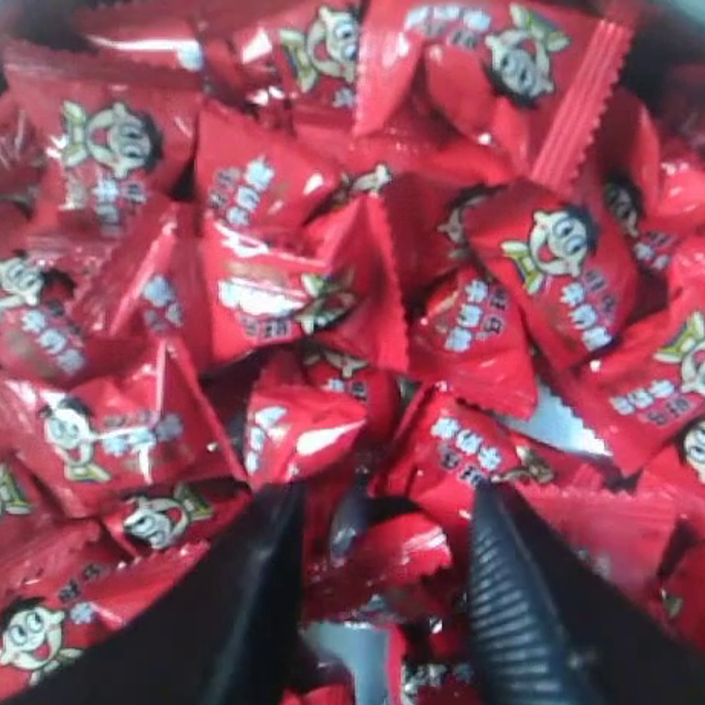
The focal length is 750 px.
For alignment with the candies near 302,292, would you move the gripper left or right? Answer in a sentence.
With respect to the fingers, the candies near 302,292 are located on the left.
If the hand keeps moving straight where it points, how far until the fingertips are level with the candies near 302,292, in meters? Answer in a sentence.
In the pointing direction, the distance still to close between the jaws and the candies near 302,292 is 0.016 m.
In the wrist cam view, is the candies near 302,292 up or down from where the gripper points, and by how much, in meters? Answer in a sentence.
On the wrist cam picture, the candies near 302,292 are away from where the fingers aim, vertically, by 0.036 m up.
you're the gripper. is the crumpled candy near 389,539 less than 0.02 m from your fingertips? True or false?
True.
